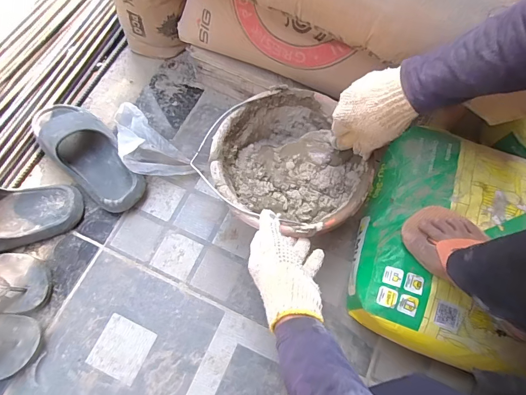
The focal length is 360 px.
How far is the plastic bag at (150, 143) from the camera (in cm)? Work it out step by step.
Edge pixels: (121, 104), (190, 174)
True size ≈ 18.9 cm
Size in the image = √((190 - 121)² + (174 - 104)²) = 98 px
Distance = focal length · true size / size in the image = 360 · 18.9 / 98 = 69.4 cm
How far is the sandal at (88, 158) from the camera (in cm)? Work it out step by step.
Edge pixels: (42, 110), (137, 202)
True size ≈ 24.7 cm
Size in the image = √((137 - 42)² + (202 - 110)²) = 132 px
Distance = focal length · true size / size in the image = 360 · 24.7 / 132 = 67.4 cm
